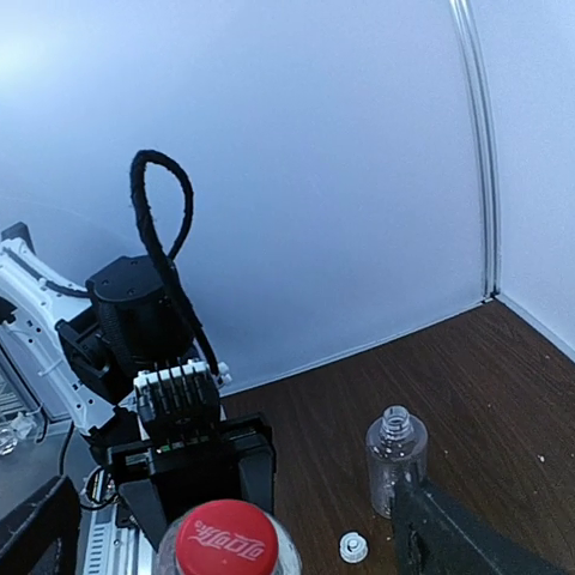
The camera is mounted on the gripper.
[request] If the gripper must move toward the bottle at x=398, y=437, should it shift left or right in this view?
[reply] Right.
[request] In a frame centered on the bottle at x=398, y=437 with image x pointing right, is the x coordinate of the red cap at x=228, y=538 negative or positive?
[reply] Negative.
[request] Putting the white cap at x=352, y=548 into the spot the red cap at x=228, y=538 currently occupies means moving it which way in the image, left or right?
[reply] Left.
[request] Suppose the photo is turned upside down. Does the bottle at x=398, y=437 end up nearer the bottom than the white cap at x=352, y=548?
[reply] Yes.
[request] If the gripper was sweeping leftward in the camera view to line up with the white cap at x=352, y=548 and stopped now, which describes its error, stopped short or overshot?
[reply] Overshot.
